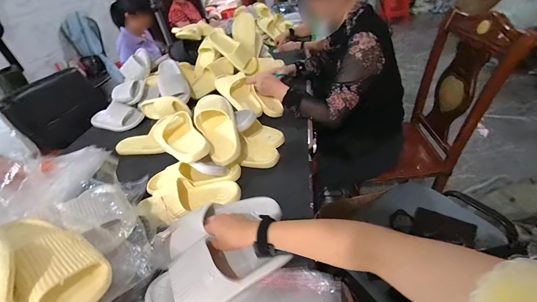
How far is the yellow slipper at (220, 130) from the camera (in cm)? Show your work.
Edges: (203, 96), (235, 161)
True size parallel to the image plane ~ 20.3 cm
Size in pixels = sqrt((235 - 203)**2 + (161 - 96)**2) = 72 px
Focal length ~ 260 px
Depth = focal length * true size / size in pixels = 260 * 20.3 / 72 = 73.3 cm
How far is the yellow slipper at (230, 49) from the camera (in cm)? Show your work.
Edges: (214, 31), (254, 70)
True size parallel to the image plane ~ 26.3 cm
Size in pixels = sqrt((254 - 214)**2 + (70 - 31)**2) = 56 px
Depth = focal length * true size / size in pixels = 260 * 26.3 / 56 = 122.1 cm
